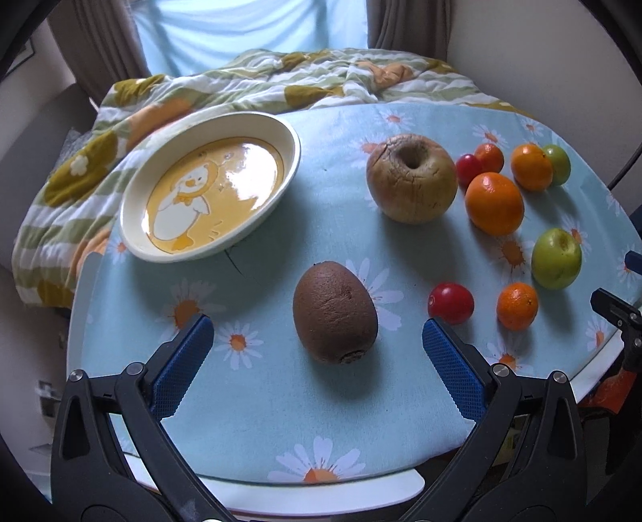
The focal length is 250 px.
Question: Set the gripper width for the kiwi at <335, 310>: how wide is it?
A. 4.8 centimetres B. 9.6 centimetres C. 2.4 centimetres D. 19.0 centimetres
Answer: A.

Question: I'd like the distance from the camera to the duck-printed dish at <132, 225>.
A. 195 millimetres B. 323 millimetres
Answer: A.

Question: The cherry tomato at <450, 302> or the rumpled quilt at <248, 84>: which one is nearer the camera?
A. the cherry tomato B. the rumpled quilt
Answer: A.

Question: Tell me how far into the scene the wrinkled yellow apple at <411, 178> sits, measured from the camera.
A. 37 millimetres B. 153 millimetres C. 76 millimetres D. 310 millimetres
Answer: B.

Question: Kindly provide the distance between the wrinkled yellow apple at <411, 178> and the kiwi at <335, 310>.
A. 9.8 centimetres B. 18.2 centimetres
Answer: A.

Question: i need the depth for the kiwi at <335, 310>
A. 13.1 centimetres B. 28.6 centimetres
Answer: A.

